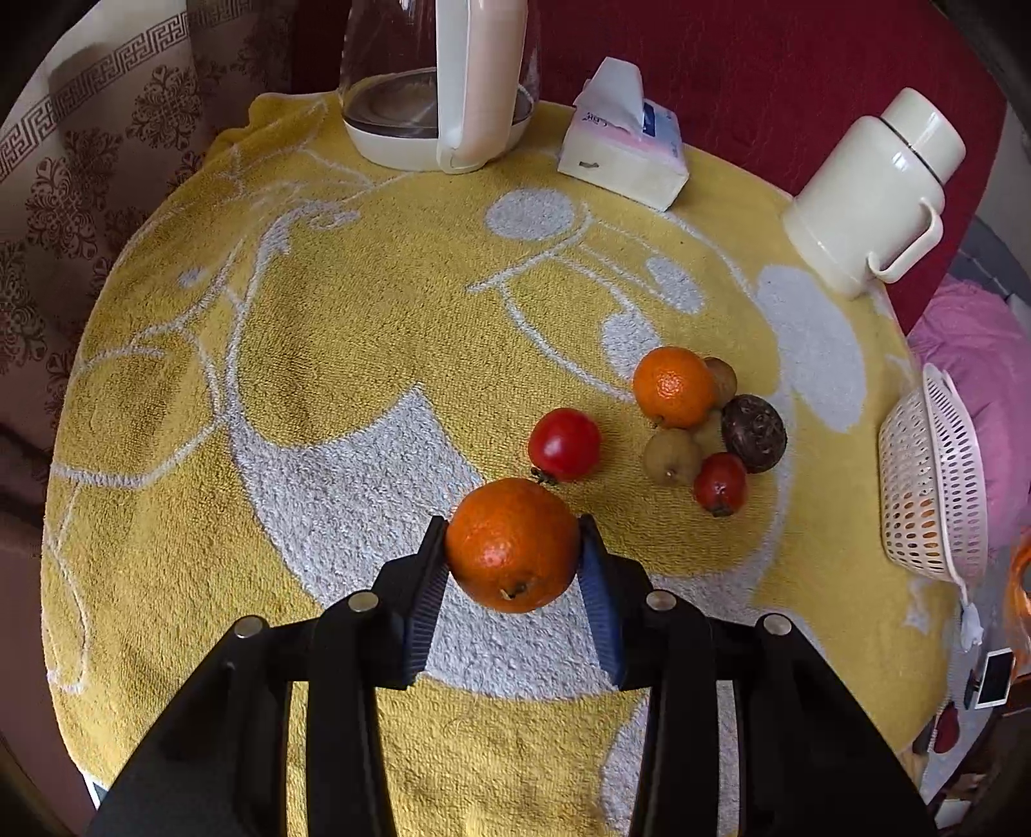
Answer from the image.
> Determine the physical width of the orange at (x=513, y=545).
3.6 cm.
> Depth check: which is nearer the camera, the towel at (x=322, y=360) or the orange at (x=513, y=545)?
The orange.
